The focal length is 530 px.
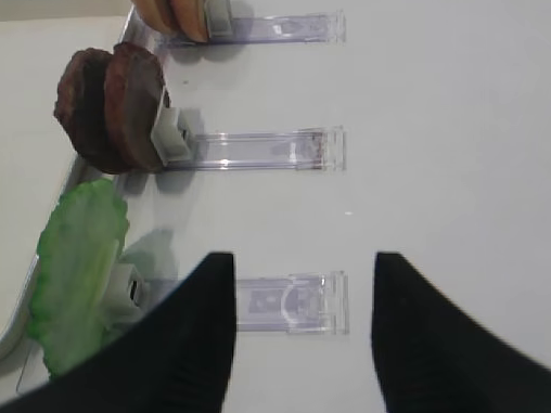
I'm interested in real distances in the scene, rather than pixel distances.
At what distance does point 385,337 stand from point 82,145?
0.297 metres

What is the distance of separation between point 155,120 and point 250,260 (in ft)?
0.394

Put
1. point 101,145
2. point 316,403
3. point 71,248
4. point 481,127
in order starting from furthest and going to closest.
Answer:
1. point 481,127
2. point 101,145
3. point 316,403
4. point 71,248

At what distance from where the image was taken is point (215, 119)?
0.438 m

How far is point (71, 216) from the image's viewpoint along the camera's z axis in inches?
10.94

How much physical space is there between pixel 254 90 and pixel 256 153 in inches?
2.78

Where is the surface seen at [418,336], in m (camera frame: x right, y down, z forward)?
(0.022, 0.020, 0.083)

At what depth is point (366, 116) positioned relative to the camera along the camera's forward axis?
41.9cm

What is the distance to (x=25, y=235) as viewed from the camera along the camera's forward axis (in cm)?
39.7

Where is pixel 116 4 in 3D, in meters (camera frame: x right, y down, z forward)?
(-0.157, -0.200, 0.527)

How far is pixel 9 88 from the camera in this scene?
491mm

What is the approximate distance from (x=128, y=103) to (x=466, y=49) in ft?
0.942

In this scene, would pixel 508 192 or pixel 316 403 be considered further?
pixel 508 192

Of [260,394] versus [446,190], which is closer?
[260,394]

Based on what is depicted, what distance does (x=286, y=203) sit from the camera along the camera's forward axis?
15.05 inches

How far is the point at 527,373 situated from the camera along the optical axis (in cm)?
7.1

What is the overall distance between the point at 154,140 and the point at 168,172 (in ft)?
0.124

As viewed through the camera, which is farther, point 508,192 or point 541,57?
point 541,57

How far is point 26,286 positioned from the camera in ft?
1.124

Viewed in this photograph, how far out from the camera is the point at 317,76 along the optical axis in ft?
1.481

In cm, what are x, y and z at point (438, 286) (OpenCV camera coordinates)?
(10.3, 5.1, 33.2)

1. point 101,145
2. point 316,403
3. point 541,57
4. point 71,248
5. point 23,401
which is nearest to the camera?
point 23,401

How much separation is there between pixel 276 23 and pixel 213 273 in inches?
17.19
